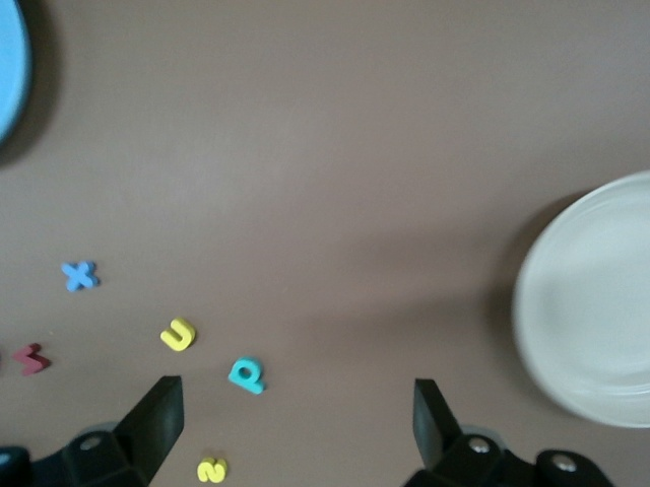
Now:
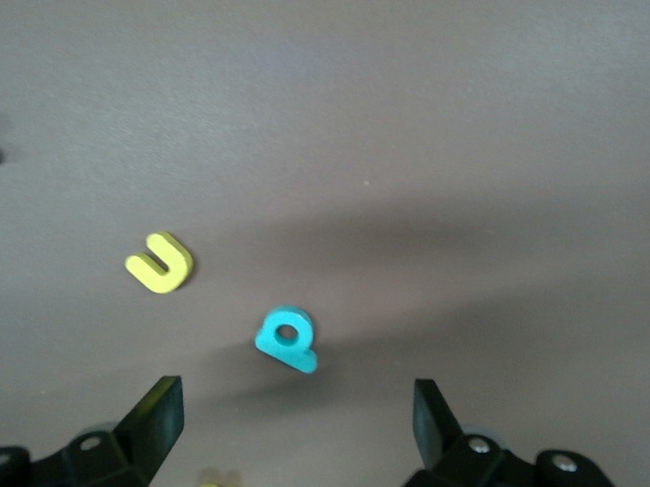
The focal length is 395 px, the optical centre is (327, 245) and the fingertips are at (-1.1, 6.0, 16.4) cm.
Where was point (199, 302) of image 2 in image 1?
[198, 356]
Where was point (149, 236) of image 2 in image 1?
[172, 321]
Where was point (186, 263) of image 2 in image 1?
[191, 335]
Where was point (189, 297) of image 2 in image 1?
[192, 353]
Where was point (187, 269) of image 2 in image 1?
[192, 338]
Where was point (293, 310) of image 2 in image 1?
[248, 359]
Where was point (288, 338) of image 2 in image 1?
[246, 375]
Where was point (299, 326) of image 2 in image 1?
[251, 368]
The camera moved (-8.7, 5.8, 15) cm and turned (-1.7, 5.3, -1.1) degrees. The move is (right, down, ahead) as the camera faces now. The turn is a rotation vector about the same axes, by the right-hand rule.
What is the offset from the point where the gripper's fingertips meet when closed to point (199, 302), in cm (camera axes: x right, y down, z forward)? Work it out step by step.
Match in image 1: (198, 356)
Lens distortion: small
With the camera's turn undone = (198, 356) rotated by (1.7, -5.3, 1.1) degrees = (155, 344)
Shift in x = 155 - 199 = -44 px
Pixels from centre = 155 - 327 = -172 px
Depth = (focal length * move right - pixels from centre * move ahead) / shift = (395 * (-8.7) - (-172) * 15) / (-44) = (-3436.5 - (-2580)) / (-44) = -856.5 / (-44) = 19.5 cm
Right of the camera = (x - centre x) * depth / focal length = (199 - 327) * 19.5 / 395 = -6.3 cm
Down from the camera = (y - centre y) * depth / focal length = (302 - 245) * 19.5 / 395 = 2.8 cm
Offset = (right, down, depth) - fingertips = (-6.3, 2.8, 19.5) - (-1.1, 6.0, 16.4) = (-5.2, -3.2, 3.1) cm
Between the fingers? no
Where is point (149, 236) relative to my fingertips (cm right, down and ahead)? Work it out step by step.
Match in image 1: (172, 321)
Lens distortion: small
With the camera's turn undone = (172, 321) rotated by (1.7, -5.3, 1.1) degrees = (128, 308)
Shift in y = 308 - 236 = 72 px
Pixels from centre = 308 - 245 = 63 px
Depth = (focal length * move down - pixels from centre * move ahead) / shift = (395 * 5.8 - 63 * 15) / 72 = (2291 - 945) / 72 = 1346 / 72 = 18.7 cm
Right of the camera = (x - centre x) * depth / focal length = (149 - 327) * 18.7 / 395 = -8.4 cm
Down from the camera = (y - centre y) * depth / focal length = (236 - 245) * 18.7 / 395 = -0.4 cm
Offset = (right, down, depth) - fingertips = (-8.4, -0.4, 18.7) - (-1.1, 6.0, 16.4) = (-7.3, -6.4, 2.3) cm
Between the fingers? no
